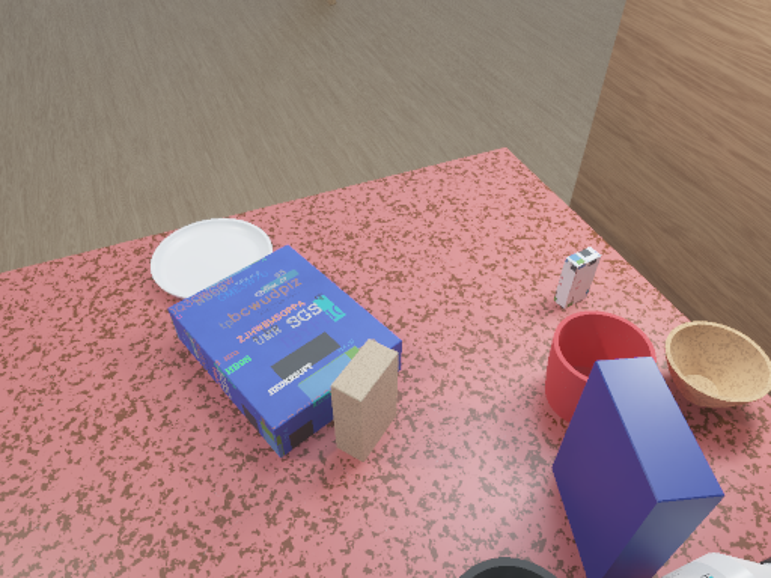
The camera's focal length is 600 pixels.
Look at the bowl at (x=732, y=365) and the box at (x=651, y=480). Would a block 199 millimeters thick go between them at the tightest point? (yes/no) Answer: no
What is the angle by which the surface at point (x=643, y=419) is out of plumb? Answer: approx. 90°
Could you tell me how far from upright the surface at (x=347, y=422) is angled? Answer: approx. 0°
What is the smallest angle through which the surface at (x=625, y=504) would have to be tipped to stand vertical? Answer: approx. 0°
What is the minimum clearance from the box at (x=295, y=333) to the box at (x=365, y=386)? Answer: approx. 8 millimeters
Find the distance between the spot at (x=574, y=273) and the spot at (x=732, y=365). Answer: approx. 161 millimeters
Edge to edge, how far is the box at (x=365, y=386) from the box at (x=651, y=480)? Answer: approx. 137 millimeters
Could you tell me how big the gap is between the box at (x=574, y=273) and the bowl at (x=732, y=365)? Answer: approx. 95 millimeters
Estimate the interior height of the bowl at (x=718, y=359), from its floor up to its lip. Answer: approx. 43 millimeters
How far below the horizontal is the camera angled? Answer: approx. 45°
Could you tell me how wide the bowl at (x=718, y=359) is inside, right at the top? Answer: approx. 80 millimeters
